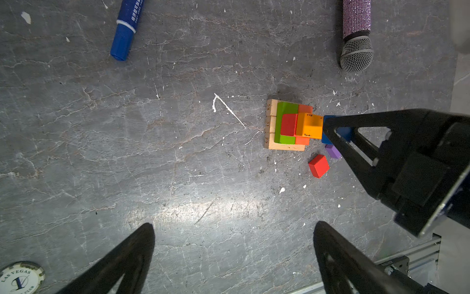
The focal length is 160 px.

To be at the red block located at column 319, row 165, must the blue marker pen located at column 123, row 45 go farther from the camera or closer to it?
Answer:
farther
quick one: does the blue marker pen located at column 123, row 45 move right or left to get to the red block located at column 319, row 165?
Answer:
right
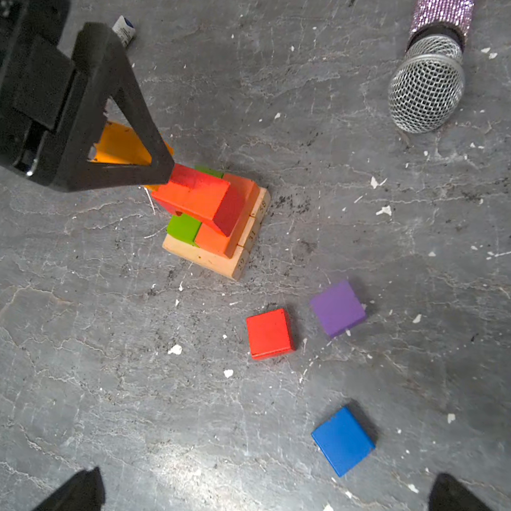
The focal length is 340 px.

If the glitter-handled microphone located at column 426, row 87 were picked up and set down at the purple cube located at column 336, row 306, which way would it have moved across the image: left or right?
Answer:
left
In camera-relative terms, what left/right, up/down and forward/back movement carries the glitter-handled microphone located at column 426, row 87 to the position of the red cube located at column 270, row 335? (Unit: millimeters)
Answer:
105 to the left, 158 down, 21 forward
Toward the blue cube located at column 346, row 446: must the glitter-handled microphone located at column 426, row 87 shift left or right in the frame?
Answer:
left
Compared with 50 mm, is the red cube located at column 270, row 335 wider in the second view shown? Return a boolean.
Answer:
False
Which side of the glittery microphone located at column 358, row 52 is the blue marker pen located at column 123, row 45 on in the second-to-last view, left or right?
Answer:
left
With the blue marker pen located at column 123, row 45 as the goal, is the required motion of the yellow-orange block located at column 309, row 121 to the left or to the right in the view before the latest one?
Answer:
left
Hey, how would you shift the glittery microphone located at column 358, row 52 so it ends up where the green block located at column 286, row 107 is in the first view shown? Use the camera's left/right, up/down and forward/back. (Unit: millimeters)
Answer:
133 to the left, 94 down, 31 back
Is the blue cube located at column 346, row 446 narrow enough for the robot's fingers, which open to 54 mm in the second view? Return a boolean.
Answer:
True
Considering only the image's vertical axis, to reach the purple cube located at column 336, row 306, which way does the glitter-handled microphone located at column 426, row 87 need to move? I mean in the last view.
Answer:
down
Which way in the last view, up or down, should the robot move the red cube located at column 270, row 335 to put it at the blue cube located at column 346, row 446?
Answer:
down
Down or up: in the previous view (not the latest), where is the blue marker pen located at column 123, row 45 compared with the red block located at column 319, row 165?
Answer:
up
